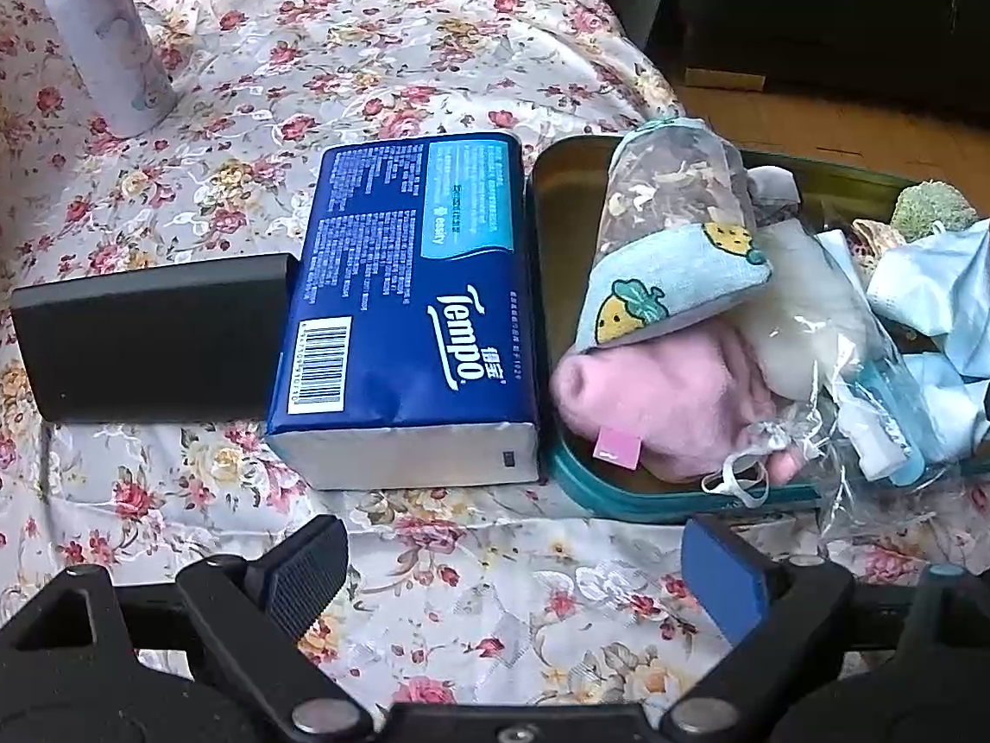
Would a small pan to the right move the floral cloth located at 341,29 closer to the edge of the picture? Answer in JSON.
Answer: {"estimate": "yes"}
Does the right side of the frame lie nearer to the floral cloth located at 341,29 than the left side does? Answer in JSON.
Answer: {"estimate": "no"}
